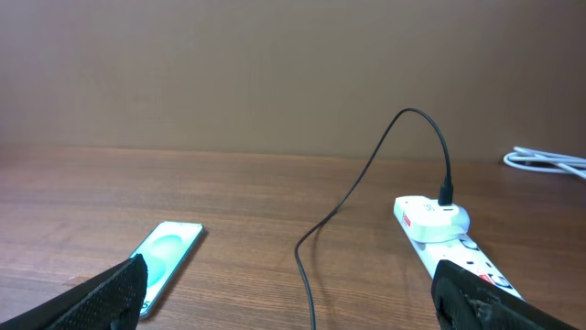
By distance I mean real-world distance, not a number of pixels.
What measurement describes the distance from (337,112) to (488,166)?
1.028 ft

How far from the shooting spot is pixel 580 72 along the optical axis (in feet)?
1.667

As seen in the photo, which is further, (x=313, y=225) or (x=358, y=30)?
(x=358, y=30)

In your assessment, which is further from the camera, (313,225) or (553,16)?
(553,16)

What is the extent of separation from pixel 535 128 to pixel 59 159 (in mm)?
993

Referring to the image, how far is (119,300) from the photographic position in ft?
0.262

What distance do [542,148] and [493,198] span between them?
8.26 inches

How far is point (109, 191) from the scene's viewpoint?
20.70 inches

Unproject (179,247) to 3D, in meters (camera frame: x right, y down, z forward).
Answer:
(-0.139, 0.104, 0.372)

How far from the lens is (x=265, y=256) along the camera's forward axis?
36.7 cm

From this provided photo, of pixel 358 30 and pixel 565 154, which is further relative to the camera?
pixel 565 154

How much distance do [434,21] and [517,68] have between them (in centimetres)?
17.2

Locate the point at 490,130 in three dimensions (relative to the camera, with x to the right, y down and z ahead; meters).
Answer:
(0.390, -0.065, 0.574)

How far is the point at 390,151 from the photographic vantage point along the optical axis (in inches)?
24.55

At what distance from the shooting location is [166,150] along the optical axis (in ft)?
2.265

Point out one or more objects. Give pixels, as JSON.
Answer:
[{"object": "cable", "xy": [363, 175]}]

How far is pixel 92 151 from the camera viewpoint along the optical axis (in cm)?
69.8

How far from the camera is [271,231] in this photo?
1.347ft
